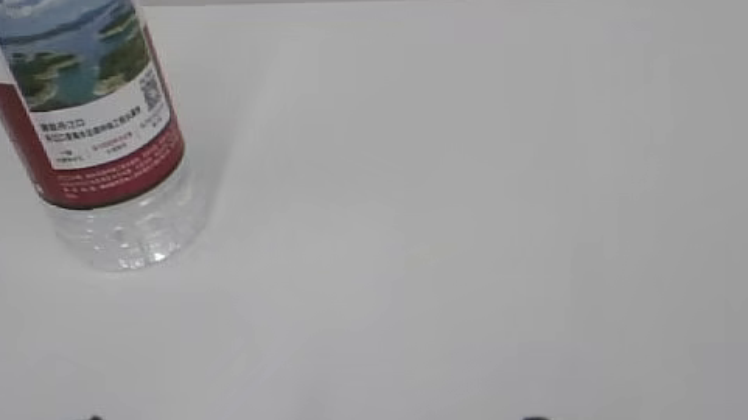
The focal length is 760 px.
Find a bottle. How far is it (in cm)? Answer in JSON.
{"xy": [47, 21], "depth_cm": 24.0}
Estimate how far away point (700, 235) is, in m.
0.285
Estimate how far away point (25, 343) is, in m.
0.294
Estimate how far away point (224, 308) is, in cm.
29.3
